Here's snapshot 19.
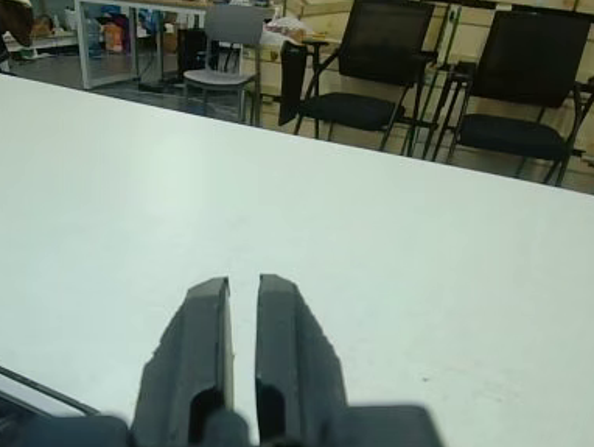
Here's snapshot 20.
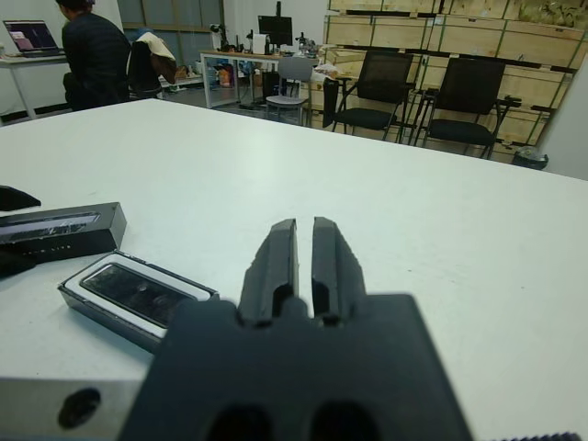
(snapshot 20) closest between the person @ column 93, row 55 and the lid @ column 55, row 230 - the lid
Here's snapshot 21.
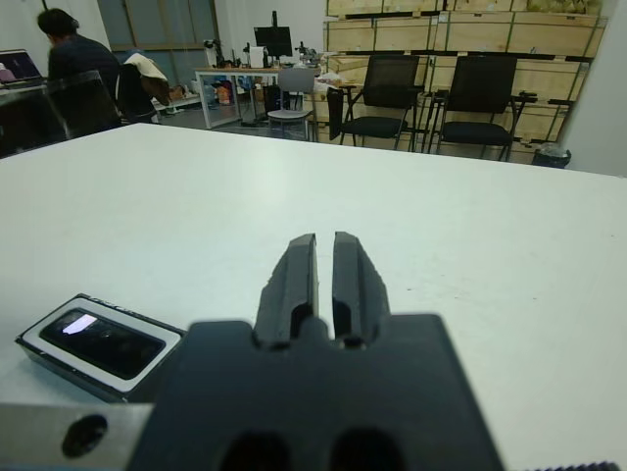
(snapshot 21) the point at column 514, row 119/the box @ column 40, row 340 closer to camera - the box @ column 40, row 340
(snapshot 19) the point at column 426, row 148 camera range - 272 cm
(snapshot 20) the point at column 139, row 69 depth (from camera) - 205 cm
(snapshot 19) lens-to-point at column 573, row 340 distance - 31 cm
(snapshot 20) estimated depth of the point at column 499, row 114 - 218 cm
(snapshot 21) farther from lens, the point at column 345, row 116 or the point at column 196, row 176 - the point at column 345, row 116
